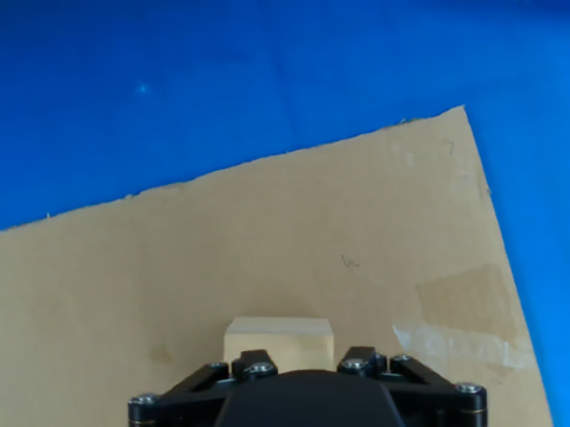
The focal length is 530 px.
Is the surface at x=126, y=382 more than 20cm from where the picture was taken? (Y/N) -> Y
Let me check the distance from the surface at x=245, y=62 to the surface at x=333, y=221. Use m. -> 0.123m
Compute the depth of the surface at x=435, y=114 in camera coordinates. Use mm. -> 363mm
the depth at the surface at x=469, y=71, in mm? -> 364mm
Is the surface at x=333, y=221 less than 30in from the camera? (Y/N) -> Y
